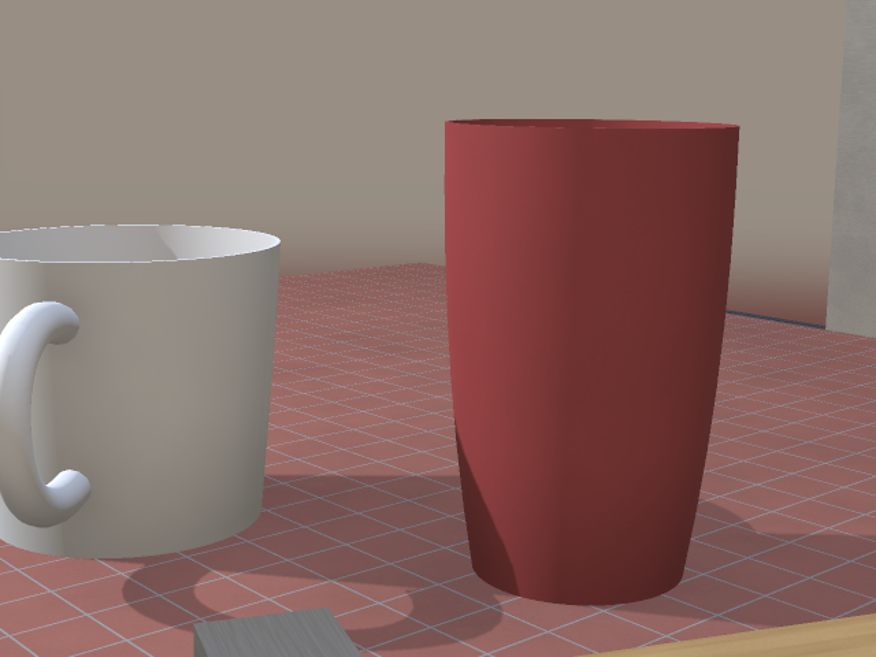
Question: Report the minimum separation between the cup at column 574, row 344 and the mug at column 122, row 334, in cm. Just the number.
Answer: 5.1

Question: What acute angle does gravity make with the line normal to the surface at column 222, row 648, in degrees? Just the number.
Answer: 0

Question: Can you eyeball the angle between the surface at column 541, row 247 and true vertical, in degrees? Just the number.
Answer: 1

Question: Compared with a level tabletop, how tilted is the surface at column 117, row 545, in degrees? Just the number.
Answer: 85

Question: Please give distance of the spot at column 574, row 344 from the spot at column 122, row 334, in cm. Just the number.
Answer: 11.2

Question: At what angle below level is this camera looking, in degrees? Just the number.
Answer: 10

